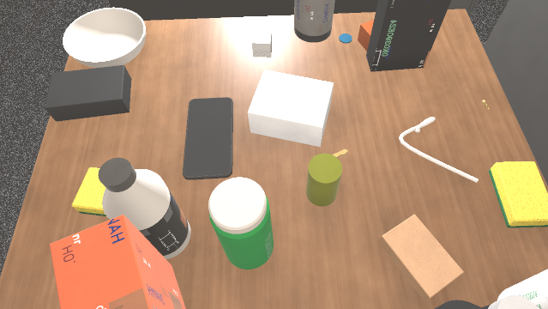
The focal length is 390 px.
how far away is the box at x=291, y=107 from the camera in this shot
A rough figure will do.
56 centimetres.

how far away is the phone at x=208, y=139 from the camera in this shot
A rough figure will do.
58 centimetres.

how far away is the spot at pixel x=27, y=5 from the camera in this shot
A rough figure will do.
206 centimetres.

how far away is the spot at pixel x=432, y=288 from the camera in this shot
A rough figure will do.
44 centimetres.

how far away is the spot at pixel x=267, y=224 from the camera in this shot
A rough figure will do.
41 centimetres.

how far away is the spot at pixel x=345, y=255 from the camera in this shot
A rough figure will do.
49 centimetres.

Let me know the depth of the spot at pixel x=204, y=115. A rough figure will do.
61 centimetres.

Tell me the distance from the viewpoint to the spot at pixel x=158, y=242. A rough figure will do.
45 centimetres.

